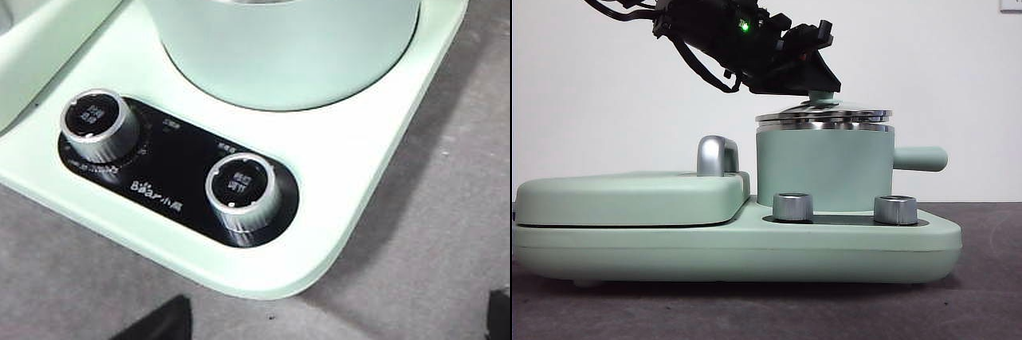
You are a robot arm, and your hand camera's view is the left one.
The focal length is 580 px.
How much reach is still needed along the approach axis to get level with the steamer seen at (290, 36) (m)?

0.159m or so.

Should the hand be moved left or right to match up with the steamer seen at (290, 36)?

Looks like left.

